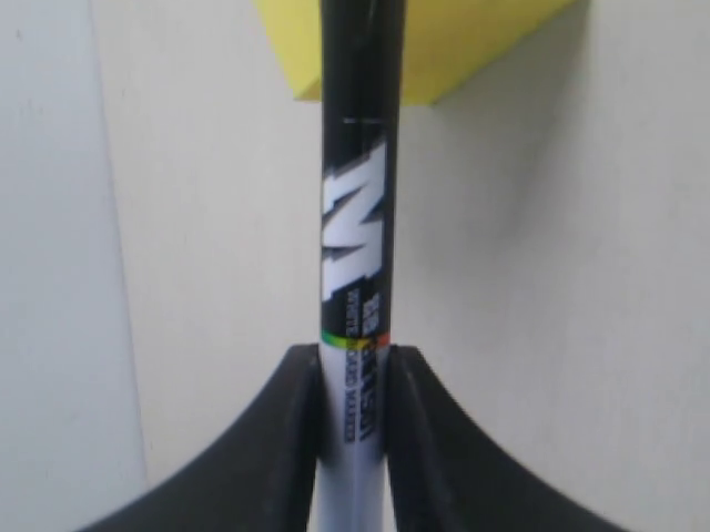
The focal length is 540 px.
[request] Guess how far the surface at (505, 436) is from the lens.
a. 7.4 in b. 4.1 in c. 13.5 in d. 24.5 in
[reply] a. 7.4 in
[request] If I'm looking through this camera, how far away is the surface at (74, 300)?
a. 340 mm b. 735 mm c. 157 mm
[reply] a. 340 mm
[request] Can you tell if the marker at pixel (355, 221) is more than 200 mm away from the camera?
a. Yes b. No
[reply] b. No
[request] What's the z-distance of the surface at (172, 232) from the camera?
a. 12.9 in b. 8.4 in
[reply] a. 12.9 in
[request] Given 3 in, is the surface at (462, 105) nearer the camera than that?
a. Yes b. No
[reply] b. No
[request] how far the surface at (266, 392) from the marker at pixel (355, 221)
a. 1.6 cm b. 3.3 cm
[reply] b. 3.3 cm
